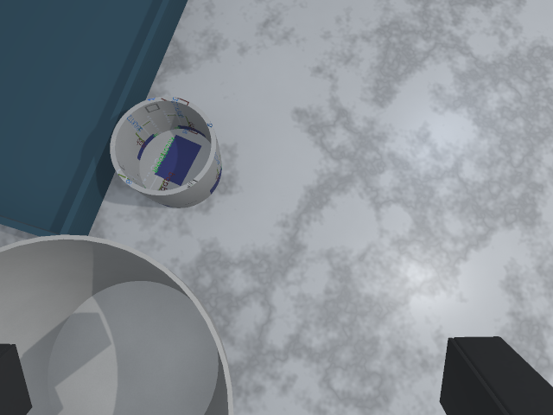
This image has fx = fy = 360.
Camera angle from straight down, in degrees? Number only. 12
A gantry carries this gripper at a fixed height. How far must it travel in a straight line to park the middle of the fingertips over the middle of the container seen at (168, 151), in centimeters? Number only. 11.8
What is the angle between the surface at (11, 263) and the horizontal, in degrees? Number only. 82
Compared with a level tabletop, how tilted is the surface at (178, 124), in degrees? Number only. 85
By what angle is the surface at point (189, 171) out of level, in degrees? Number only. 0
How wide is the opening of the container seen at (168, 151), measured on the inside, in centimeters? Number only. 5.9
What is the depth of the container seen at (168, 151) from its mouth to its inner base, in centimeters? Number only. 3.9
